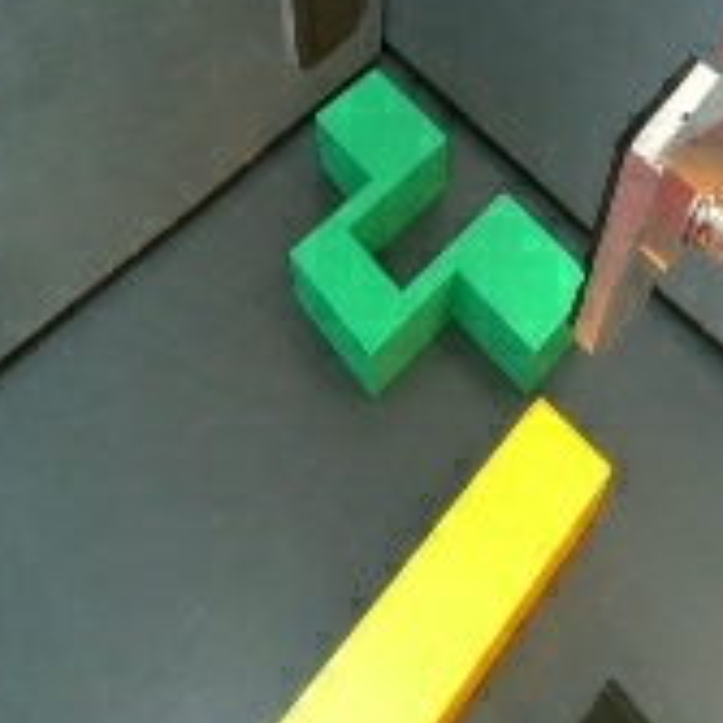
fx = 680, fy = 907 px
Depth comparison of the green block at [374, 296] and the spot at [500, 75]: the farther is the spot at [500, 75].
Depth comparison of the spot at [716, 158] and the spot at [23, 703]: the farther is the spot at [23, 703].
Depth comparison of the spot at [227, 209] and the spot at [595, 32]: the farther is the spot at [227, 209].
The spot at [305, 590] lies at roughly 29 centimeters from the camera.
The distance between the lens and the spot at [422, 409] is 33 centimeters.
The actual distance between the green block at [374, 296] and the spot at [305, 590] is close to 10 centimeters.
